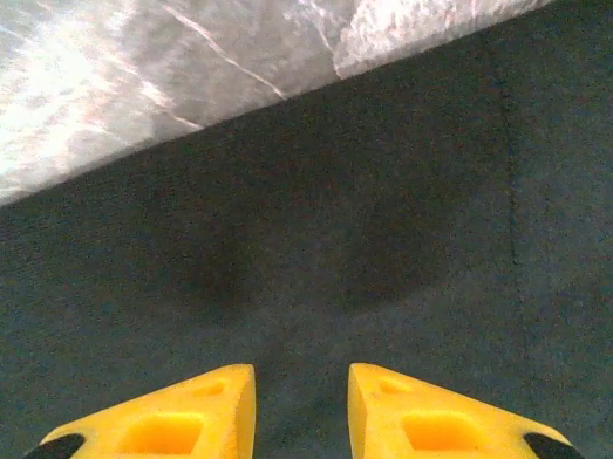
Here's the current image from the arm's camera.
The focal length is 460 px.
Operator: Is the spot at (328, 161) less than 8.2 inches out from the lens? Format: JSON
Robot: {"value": true}
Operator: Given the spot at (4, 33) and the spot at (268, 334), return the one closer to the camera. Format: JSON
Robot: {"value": "spot at (4, 33)"}
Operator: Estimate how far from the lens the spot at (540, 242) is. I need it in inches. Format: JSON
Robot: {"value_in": 4.2}
